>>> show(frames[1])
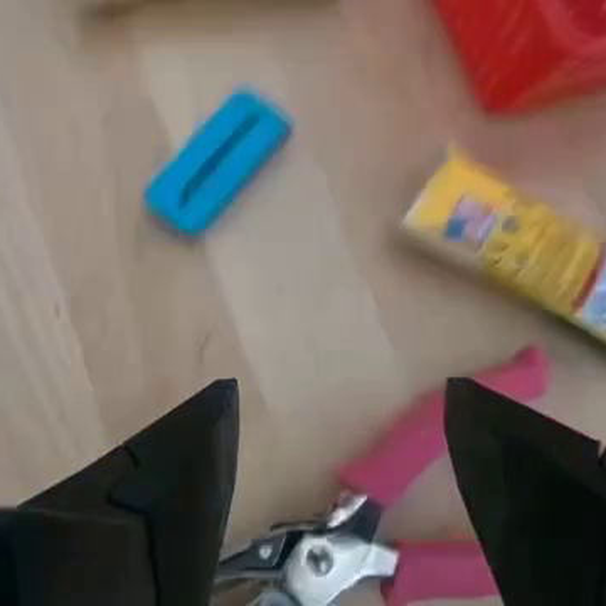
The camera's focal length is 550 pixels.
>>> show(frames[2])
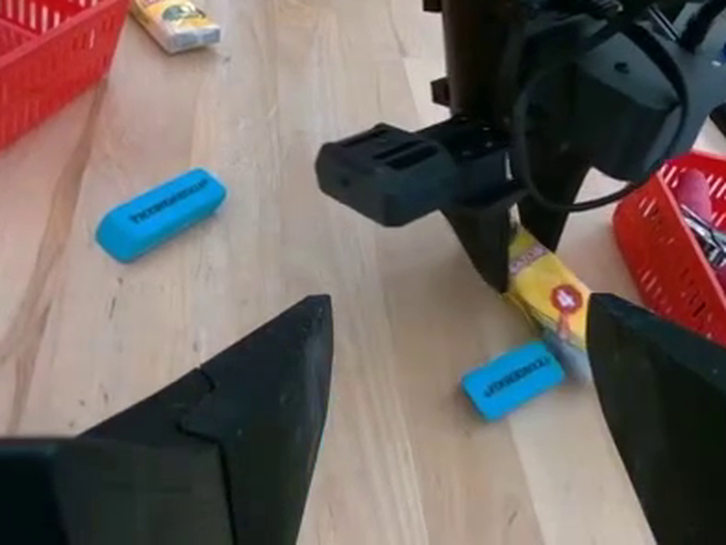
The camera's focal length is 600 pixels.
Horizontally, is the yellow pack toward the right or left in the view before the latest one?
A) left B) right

B)

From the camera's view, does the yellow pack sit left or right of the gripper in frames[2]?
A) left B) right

A)

